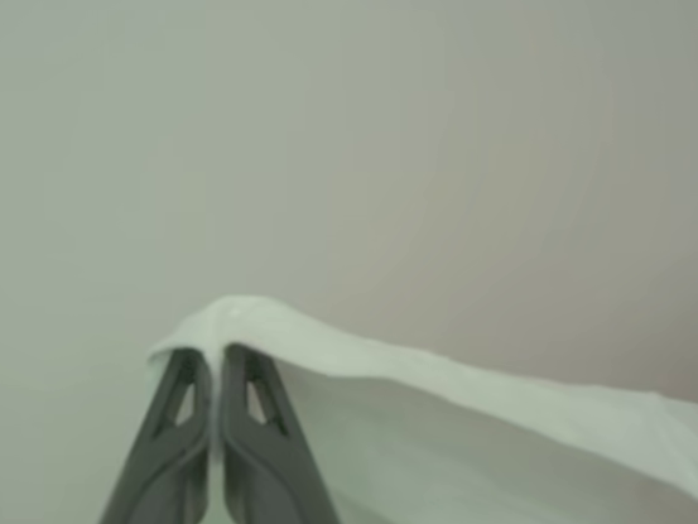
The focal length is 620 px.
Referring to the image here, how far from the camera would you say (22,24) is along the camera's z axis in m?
0.26

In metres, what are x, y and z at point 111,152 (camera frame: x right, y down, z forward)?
(-0.113, -0.054, 0.283)

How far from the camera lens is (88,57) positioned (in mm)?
274

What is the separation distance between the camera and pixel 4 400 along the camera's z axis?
27.2 centimetres

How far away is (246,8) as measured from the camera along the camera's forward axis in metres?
0.30

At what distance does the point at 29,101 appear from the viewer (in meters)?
0.26

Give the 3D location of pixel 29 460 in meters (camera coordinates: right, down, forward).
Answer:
(-0.163, 0.102, 0.280)

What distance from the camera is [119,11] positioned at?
0.28 meters

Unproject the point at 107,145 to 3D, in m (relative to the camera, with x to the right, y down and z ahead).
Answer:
(-0.114, -0.057, 0.282)

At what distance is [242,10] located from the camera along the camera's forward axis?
0.30 meters

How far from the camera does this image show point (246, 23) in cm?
30.4

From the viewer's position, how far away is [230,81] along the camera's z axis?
0.30m
